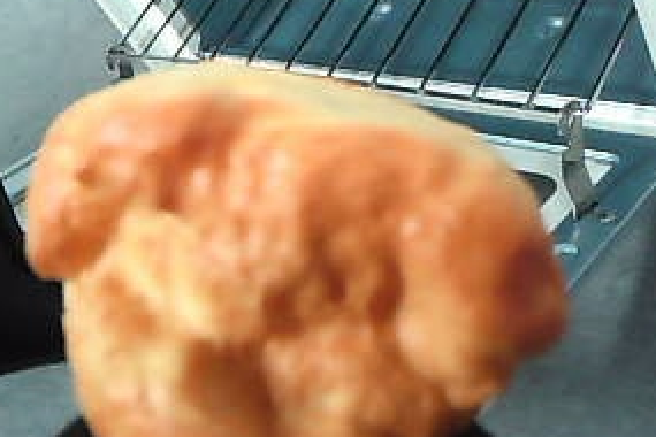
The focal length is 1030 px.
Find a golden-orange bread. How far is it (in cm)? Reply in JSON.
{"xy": [307, 270], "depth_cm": 8.3}
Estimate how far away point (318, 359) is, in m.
0.08
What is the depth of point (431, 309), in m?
0.08
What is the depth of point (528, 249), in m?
0.09
